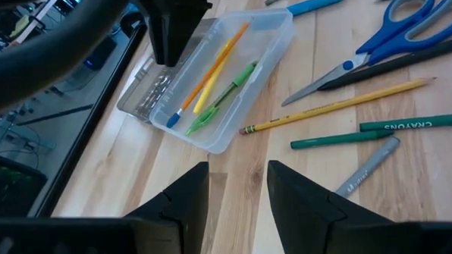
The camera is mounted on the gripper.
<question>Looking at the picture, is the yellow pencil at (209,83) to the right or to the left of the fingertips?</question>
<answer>left</answer>
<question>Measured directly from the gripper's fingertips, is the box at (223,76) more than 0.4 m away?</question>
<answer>No</answer>
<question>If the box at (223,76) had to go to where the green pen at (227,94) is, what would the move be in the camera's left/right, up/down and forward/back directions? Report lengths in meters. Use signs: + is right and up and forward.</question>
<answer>(0.004, -0.033, -0.035)</answer>
